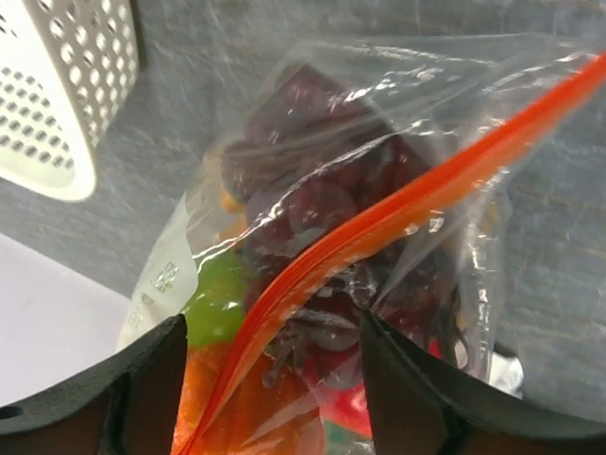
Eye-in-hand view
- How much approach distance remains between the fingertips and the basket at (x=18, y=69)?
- Close to 23.0 centimetres.
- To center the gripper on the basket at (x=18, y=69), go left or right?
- I'd say left.
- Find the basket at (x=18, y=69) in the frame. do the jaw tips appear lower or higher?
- In the frame, the jaw tips appear lower than the basket at (x=18, y=69).
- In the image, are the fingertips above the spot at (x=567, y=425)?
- Yes.
